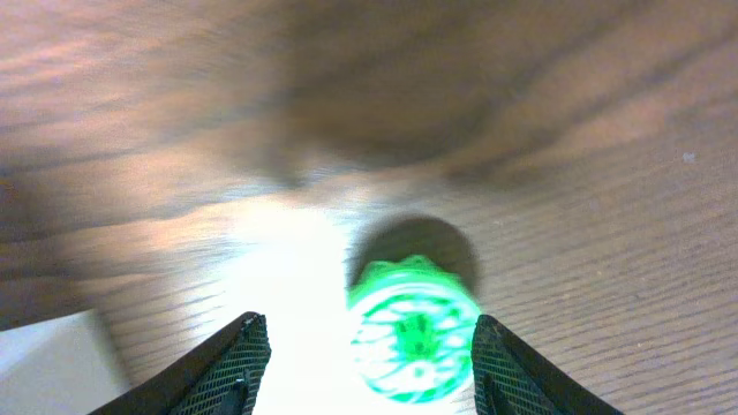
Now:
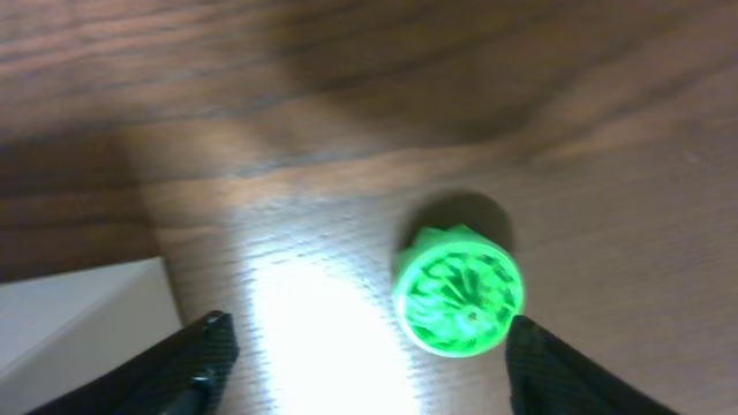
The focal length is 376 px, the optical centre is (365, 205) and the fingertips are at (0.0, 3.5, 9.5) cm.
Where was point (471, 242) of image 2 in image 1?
[420, 282]
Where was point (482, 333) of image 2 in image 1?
[436, 384]
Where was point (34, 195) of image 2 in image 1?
out of view
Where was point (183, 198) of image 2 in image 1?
[105, 245]
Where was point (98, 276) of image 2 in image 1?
[23, 332]
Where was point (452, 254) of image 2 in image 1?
[402, 295]
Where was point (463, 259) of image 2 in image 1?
[413, 302]
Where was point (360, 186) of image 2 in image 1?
[297, 219]
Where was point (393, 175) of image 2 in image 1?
[334, 205]
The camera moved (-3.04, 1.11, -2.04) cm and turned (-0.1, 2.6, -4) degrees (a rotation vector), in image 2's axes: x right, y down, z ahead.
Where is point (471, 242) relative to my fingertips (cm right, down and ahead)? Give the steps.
Match in image 1: (420, 282)
Lens distortion: small
With the camera's turn undone = (420, 282) rotated by (0.1, -2.6, 4) degrees = (397, 284)
Parallax in x = 397 - 471 = -74 px
Pixels from centre = 397 - 365 = 32 px
Depth = (focal length * move right - pixels from centre * move ahead) / parallax = (376 * (-3.04) - 32 * (-2.04)) / (-74) = (-1143.04 - (-65.28)) / (-74) = -1077.76 / (-74) = 14.6 cm
Right of the camera = (x - centre x) * depth / focal length = (471 - 365) * 14.6 / 376 = 4.1 cm
Down from the camera = (y - centre y) * depth / focal length = (242 - 205) * 14.6 / 376 = 1.4 cm
From the fingertips = (right, down, depth) - fingertips = (4.1, 1.4, 14.6) - (0.0, 3.5, 9.5) = (4.1, -2.1, 5.1) cm
Between the fingers? no
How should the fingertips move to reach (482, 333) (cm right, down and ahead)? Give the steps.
Match in image 1: (436, 384)
Lens distortion: small
With the camera's turn undone = (436, 384) rotated by (0.1, -2.6, 4) degrees = (406, 386)
Parallax in x = 406 - 482 = -76 px
Pixels from centre = 406 - 365 = 41 px
Depth = (focal length * move right - pixels from centre * move ahead) / parallax = (376 * (-3.04) - 41 * (-2.04)) / (-76) = (-1143.04 - (-83.64)) / (-76) = -1059.4 / (-76) = 13.9 cm
Right of the camera = (x - centre x) * depth / focal length = (482 - 365) * 13.9 / 376 = 4.3 cm
Down from the camera = (y - centre y) * depth / focal length = (333 - 205) * 13.9 / 376 = 4.7 cm
From the fingertips = (right, down, depth) - fingertips = (4.3, 4.7, 13.9) - (0.0, 3.5, 9.5) = (4.3, 1.2, 4.4) cm
Between the fingers? no
